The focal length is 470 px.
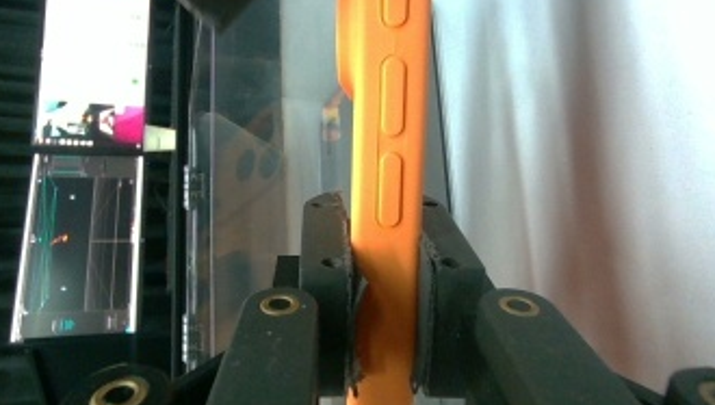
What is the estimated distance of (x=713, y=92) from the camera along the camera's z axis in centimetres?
11.2

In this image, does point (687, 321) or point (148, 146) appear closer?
point (687, 321)

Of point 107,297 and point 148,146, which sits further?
point 107,297

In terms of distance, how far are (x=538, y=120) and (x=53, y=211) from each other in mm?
1805

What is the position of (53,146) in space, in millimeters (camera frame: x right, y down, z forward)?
(-1065, -197, 1574)

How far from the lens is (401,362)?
0.084 m

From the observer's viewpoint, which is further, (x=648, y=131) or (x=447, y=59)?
(x=447, y=59)

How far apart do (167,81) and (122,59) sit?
17.3 cm

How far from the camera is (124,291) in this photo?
1610mm

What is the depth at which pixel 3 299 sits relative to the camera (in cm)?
178.6

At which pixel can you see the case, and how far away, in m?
[391,126], 0.080 m

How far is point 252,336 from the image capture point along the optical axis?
63 millimetres

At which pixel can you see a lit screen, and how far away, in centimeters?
(94, 61), 163.3 centimeters

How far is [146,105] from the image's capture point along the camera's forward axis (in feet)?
5.504

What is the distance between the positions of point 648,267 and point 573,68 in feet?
0.207

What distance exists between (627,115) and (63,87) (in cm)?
187.9

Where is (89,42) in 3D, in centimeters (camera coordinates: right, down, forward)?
(-96.8, -58.0, 163.4)

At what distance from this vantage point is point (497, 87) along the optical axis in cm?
18.0

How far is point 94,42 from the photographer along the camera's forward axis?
1639mm
